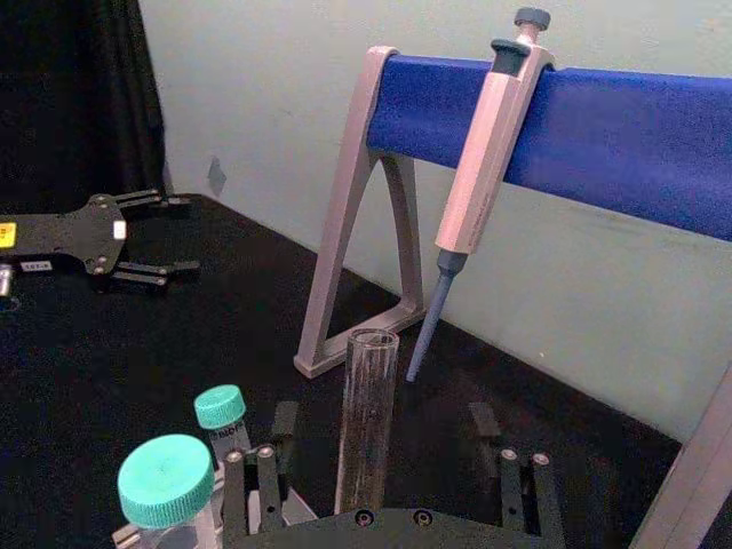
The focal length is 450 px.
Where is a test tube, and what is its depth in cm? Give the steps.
Pixel: (368, 413)
Opposite edges: (342, 420), (390, 423)
Size in the image = √((390 - 342)² + (423 - 420)²) = 48 px
Real size ≈ 1.7 cm
Depth = focal length · real size / size in the image = 450 · 1.7 / 48 = 15.9 cm
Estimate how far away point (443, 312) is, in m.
0.506
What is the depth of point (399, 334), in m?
0.474
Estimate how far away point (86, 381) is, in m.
0.389
